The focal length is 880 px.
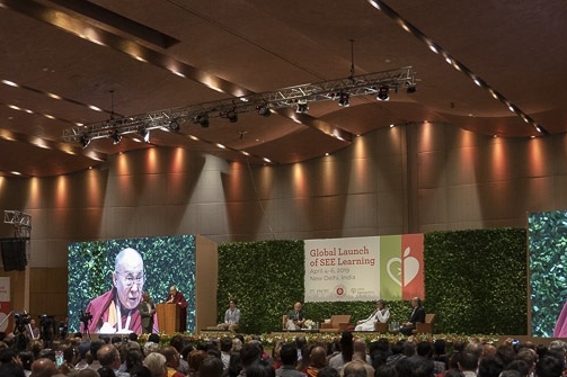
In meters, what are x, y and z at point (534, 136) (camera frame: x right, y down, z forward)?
(5.35, -1.07, 20.13)

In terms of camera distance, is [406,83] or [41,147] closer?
[406,83]

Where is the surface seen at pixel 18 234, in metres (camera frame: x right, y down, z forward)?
(-6.93, 1.19, 22.48)

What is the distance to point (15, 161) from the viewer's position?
22.7 metres

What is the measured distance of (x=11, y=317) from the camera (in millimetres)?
22301

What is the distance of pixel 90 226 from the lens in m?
23.8

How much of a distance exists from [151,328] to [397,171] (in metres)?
6.76

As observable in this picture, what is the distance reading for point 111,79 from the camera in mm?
16147

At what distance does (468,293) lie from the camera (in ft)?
61.6

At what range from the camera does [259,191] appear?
22.7m

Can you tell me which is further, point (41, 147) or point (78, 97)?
point (41, 147)

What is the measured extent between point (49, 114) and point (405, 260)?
8.13m

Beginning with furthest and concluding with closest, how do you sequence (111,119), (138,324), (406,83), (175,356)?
(138,324) > (111,119) > (406,83) > (175,356)

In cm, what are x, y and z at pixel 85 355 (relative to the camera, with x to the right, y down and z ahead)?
(-225, 189, 975)

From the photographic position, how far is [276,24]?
14002 mm

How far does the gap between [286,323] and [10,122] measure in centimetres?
755

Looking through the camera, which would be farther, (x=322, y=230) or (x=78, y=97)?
(x=322, y=230)

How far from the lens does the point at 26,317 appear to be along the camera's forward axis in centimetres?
1600

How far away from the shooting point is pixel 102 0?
12.8 meters

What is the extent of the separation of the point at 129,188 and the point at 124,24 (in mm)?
9562

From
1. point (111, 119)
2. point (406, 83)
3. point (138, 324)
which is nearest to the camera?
point (406, 83)

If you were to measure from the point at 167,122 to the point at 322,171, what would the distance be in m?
5.64

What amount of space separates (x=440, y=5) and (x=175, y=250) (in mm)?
10541
